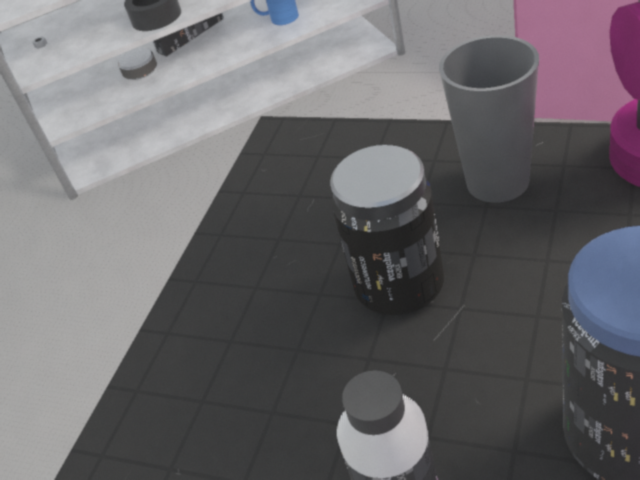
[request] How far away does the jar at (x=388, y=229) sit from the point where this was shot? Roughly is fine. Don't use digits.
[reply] Fifty-two centimetres
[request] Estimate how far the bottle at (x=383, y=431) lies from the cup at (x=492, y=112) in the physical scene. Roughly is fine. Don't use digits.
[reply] Twenty-six centimetres
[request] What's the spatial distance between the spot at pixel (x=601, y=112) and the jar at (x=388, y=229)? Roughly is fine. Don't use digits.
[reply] One hundred thirty-one centimetres
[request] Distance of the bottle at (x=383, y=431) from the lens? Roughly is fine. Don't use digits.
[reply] Forty-one centimetres
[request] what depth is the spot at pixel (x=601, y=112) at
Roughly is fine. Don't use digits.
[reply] One hundred sixty-nine centimetres
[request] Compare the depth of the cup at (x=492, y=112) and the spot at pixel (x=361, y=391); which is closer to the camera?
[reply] The spot at pixel (x=361, y=391)
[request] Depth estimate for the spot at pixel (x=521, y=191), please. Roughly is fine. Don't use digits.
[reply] Sixty-four centimetres
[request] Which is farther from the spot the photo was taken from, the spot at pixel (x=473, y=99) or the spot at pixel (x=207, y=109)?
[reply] The spot at pixel (x=207, y=109)
